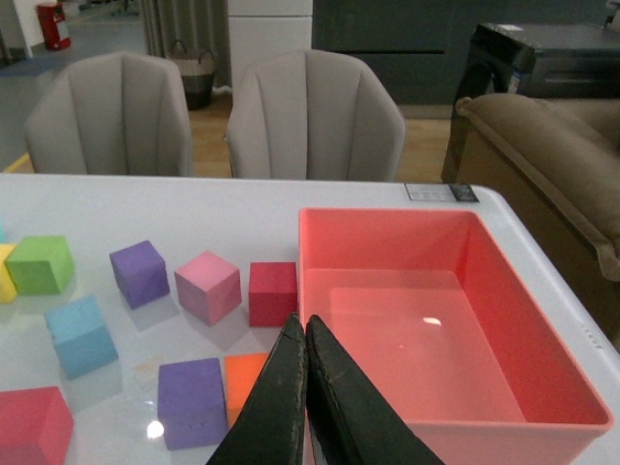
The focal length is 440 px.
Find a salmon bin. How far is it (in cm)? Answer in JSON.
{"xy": [415, 289], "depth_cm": 62.8}
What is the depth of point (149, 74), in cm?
115.2
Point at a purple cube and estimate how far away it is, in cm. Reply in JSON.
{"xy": [191, 386], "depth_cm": 42.4}
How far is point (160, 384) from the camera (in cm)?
42.8
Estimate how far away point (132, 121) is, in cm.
121.4
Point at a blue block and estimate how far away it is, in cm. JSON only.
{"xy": [83, 342], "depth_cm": 48.9}
